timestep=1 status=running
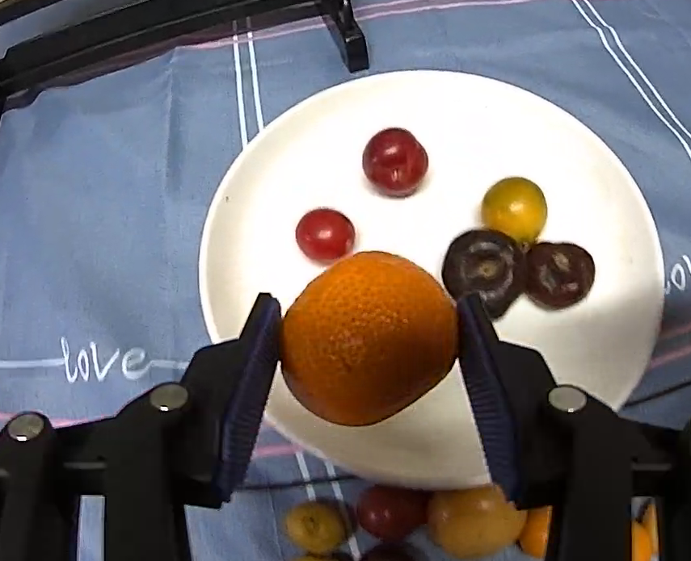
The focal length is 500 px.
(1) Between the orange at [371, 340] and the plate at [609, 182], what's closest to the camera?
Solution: orange
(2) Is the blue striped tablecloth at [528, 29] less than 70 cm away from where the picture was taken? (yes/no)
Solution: Yes.
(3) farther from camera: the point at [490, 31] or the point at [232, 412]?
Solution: point at [490, 31]
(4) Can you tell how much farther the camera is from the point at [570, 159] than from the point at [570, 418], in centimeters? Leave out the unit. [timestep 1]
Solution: 21.2
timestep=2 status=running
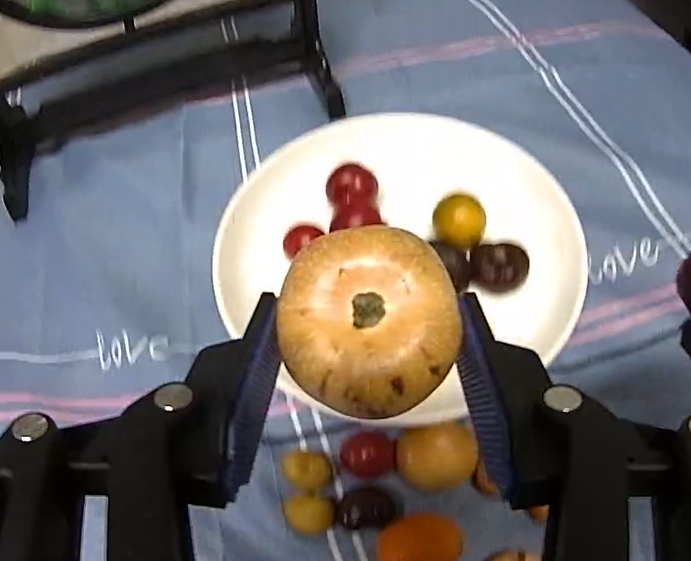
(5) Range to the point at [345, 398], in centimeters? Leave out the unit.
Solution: 10.6
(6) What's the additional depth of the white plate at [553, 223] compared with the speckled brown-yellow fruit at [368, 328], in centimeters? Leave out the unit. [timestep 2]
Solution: 23.4
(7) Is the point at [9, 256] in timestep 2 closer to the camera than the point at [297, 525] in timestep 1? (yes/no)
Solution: No.
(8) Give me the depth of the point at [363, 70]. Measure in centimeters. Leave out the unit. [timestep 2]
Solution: 48.4
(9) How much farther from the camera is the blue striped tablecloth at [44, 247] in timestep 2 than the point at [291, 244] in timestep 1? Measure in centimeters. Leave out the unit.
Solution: 10.4
